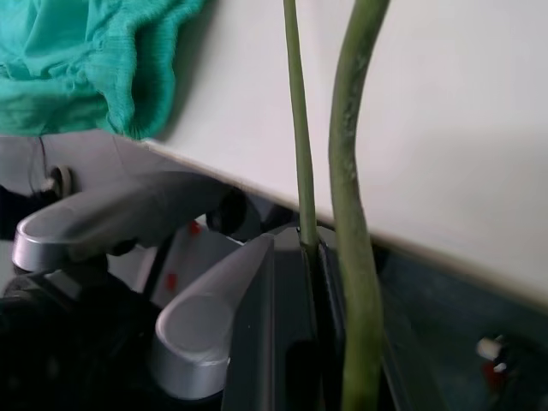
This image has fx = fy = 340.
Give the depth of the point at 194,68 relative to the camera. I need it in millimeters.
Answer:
185 mm.
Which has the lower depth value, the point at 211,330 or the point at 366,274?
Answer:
The point at 366,274.
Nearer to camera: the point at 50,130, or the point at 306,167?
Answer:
The point at 306,167.
